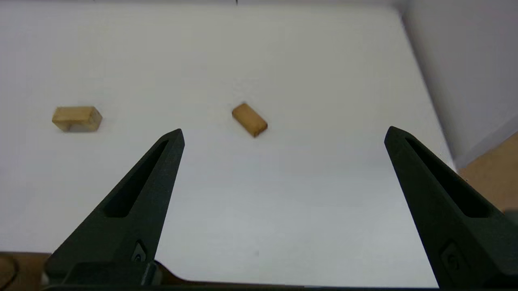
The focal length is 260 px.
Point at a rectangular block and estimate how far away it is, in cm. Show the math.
Pixel: (245, 115)
Edge pixels: (237, 107), (262, 132)
Size in the image = √((262 - 237)² + (132 - 107)²) = 35 px
Actual size ≈ 6.0 cm
Depth = focal length · actual size / size in the image = 260 · 6.0 / 35 = 44.6 cm
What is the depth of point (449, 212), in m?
0.08
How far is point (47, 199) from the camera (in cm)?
37.1
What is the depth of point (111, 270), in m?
0.06
